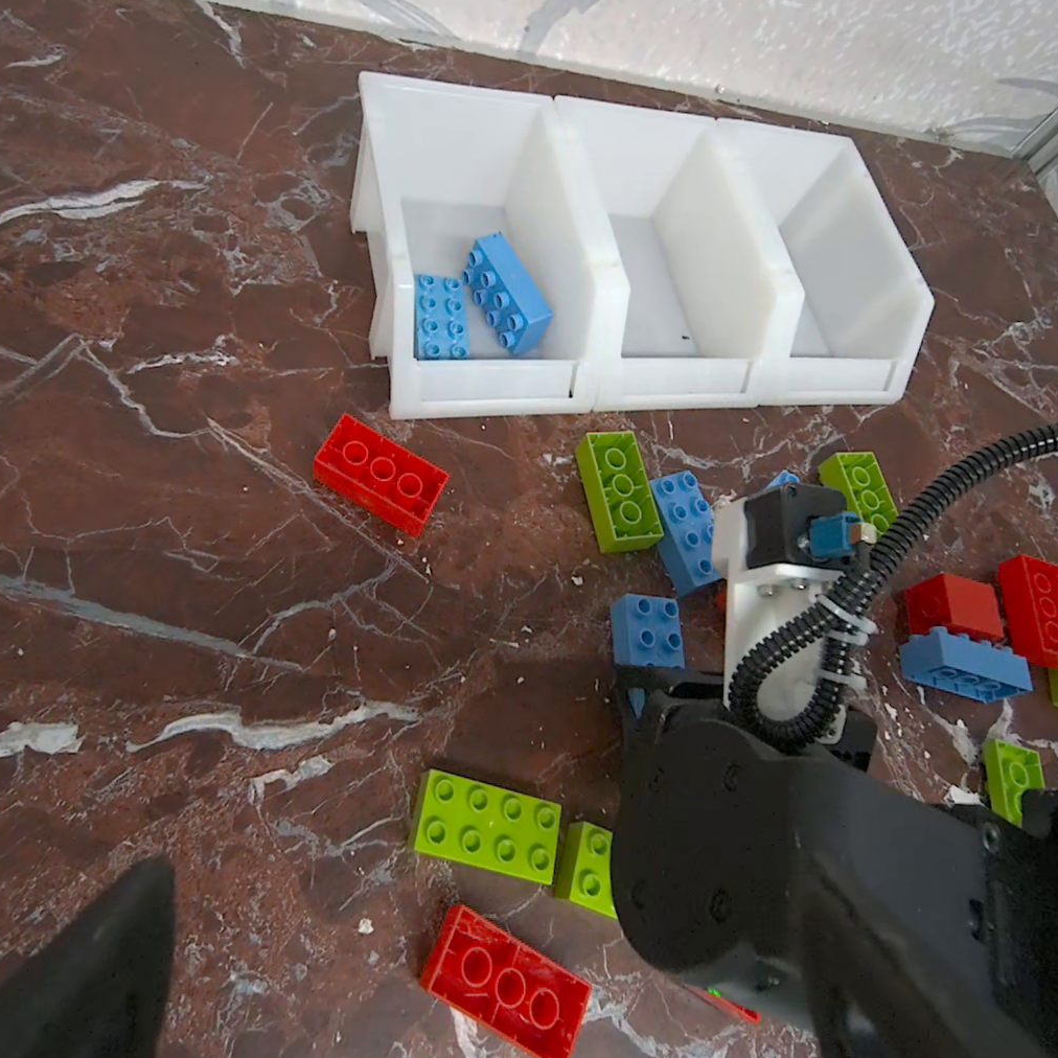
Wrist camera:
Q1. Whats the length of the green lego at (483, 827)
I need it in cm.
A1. 6.5 centimeters

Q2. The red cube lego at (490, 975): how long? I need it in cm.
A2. 6.7 centimeters

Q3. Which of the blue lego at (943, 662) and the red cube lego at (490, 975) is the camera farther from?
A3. The blue lego

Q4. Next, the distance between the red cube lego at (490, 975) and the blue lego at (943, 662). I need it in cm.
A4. 30.5 centimeters

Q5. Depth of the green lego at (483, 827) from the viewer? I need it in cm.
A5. 30.9 centimeters

